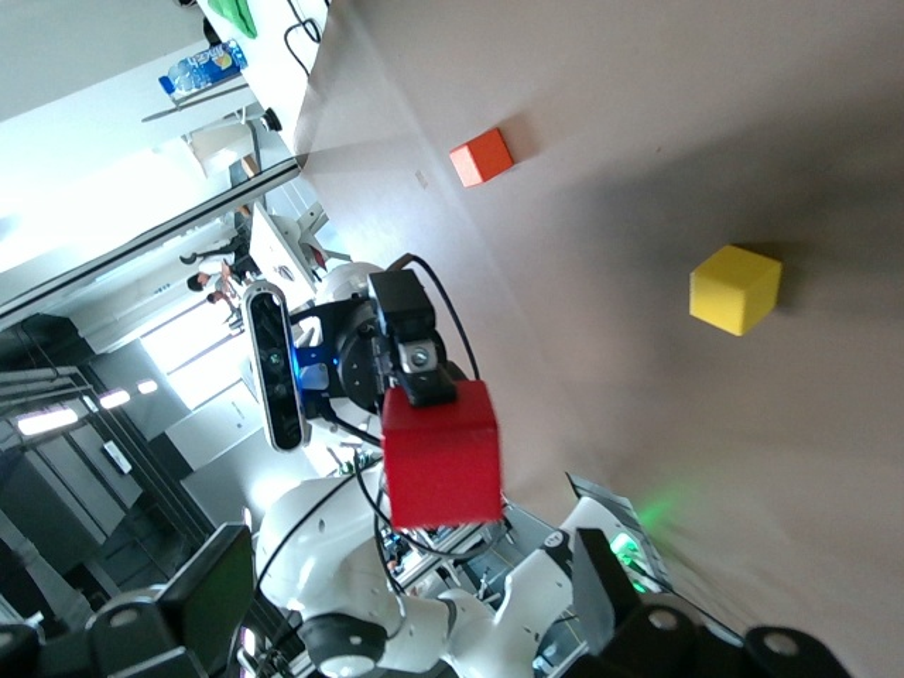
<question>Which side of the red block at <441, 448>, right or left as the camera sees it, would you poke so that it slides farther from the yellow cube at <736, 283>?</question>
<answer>right</answer>
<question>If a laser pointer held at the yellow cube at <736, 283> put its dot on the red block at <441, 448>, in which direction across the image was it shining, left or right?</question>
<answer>left</answer>
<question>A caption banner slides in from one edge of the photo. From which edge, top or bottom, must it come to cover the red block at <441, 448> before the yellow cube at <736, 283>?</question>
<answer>bottom</answer>
